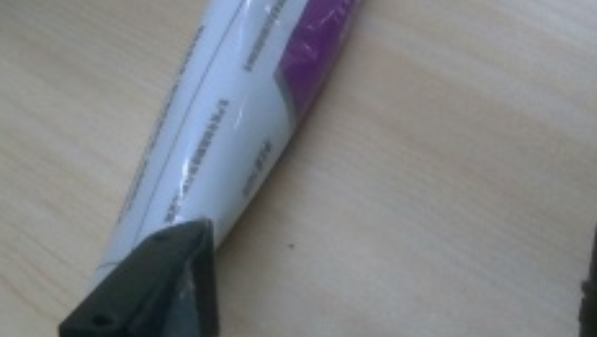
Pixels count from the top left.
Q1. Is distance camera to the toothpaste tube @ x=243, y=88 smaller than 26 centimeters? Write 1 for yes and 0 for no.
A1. 1

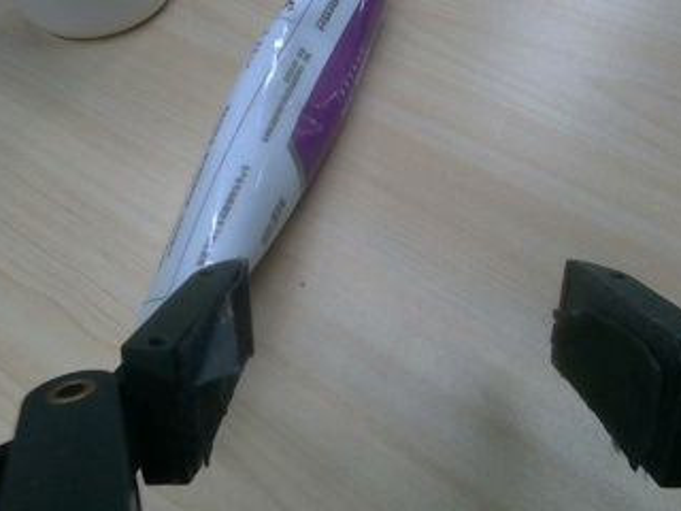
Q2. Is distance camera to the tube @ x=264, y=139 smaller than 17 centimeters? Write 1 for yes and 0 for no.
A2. 1

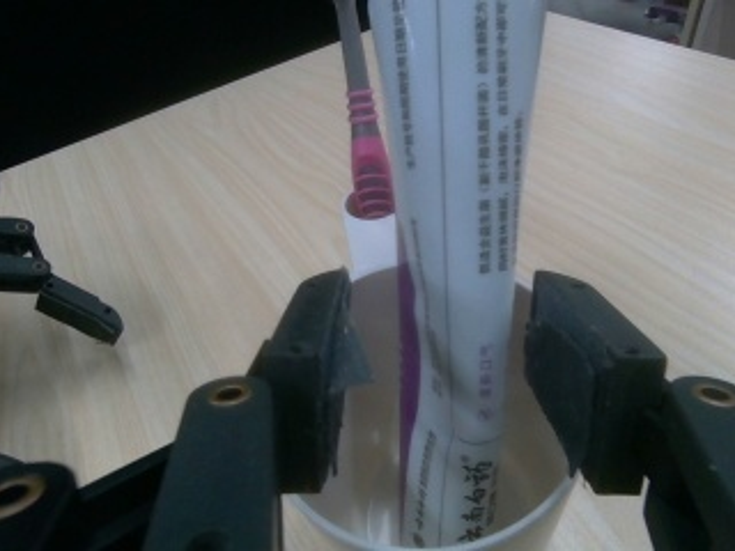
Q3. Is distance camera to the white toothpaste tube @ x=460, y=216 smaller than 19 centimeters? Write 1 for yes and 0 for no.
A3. 1

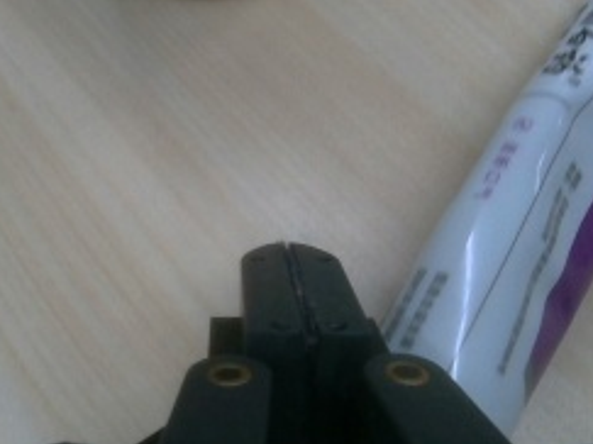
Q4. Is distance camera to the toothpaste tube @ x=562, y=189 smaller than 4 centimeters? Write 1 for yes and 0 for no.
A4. 0

